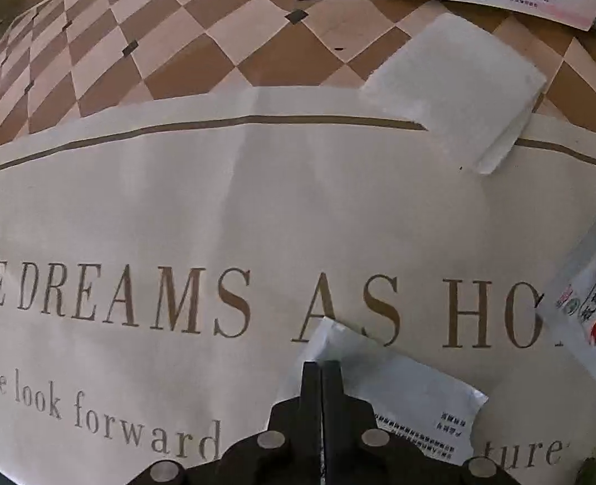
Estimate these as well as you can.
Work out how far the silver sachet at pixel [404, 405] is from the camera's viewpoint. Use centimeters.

12.2

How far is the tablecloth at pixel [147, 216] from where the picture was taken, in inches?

6.4

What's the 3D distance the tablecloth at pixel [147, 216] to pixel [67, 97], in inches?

6.4

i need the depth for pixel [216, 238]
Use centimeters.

15.6

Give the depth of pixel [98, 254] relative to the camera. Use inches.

6.3

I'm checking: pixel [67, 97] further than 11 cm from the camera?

Yes

